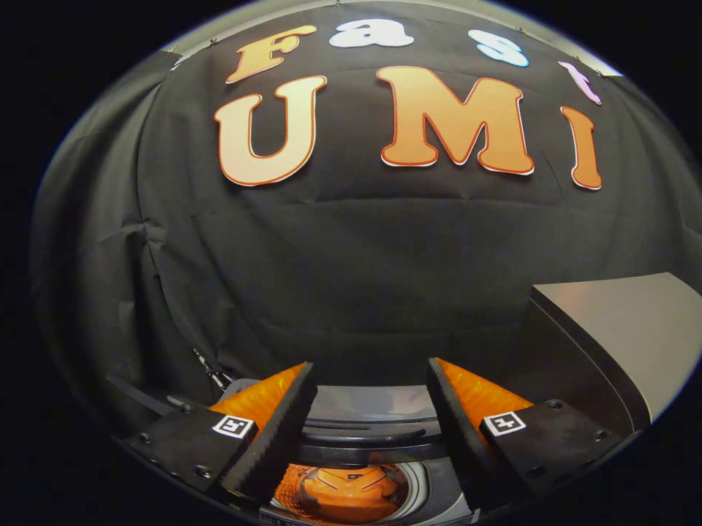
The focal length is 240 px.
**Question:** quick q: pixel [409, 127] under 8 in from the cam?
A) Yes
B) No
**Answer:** B

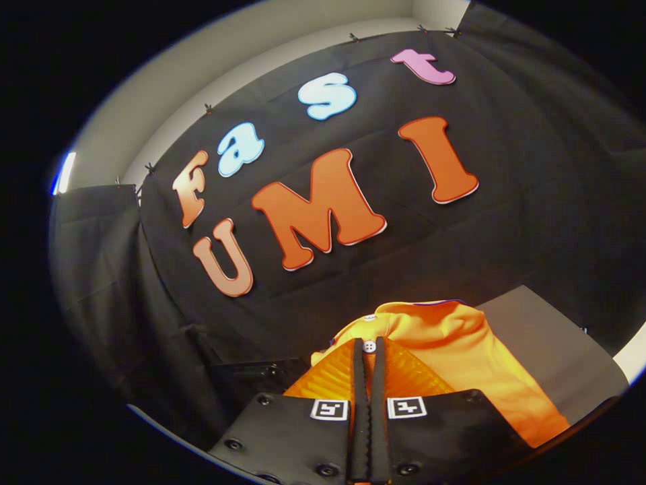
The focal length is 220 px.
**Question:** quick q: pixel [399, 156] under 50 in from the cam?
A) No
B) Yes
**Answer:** B

